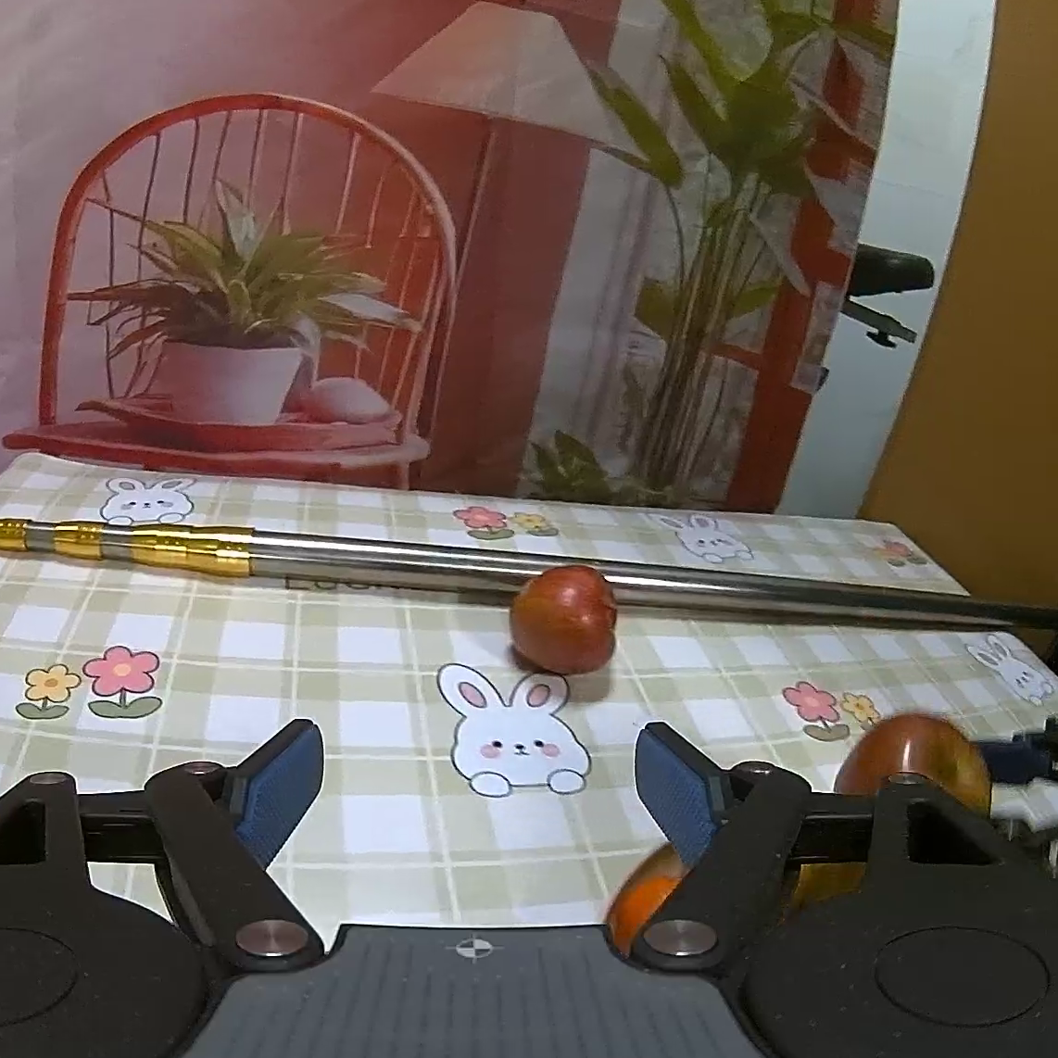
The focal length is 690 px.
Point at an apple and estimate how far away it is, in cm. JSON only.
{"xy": [562, 615], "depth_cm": 35.2}
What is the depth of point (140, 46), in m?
0.433
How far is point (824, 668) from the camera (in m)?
0.430
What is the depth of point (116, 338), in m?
0.586
